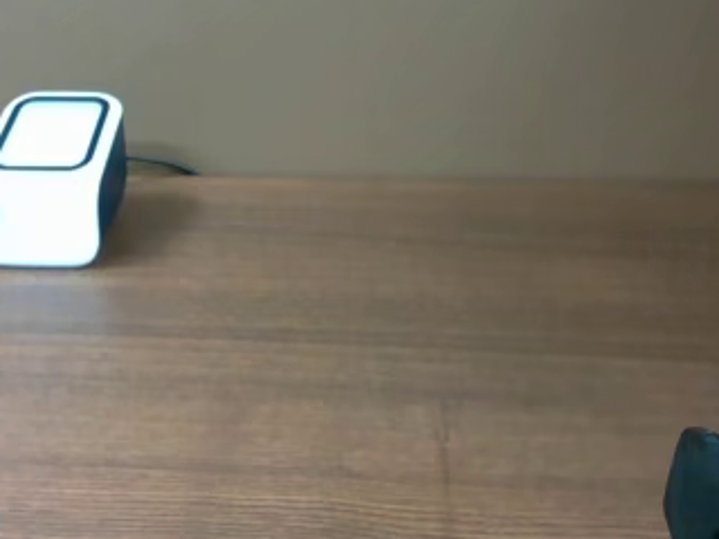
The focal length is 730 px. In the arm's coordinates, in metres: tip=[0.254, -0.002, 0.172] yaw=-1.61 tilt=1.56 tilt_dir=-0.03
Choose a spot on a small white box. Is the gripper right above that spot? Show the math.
Small white box: at (50, 171)
Where the gripper would land: below the picture
Gap right in the picture ≈ -0.182 m
Gap up in the picture ≈ 0.375 m
Picture right, in the arm's axes = (cos(yaw), sin(yaw)) = (cos(-1.61), sin(-1.61)) = (-0.039, -0.999)
Picture up, in the arm's axes = (-sin(yaw), cos(yaw)) = (0.999, -0.039)
Move = gap right × picture right + gap up × picture up = -0.182 × (-0.039, -0.999) + 0.375 × (0.999, -0.039) = (0.382, 0.167) m
Goal = tip + move = (0.254, -0.002) + (0.382, 0.167) = (0.636, 0.165) m
Distance to move = √(0.382² + 0.167²) = 0.417 m
Lined up (within 0.02 m)? 0.417 ≥ 0.02, so no
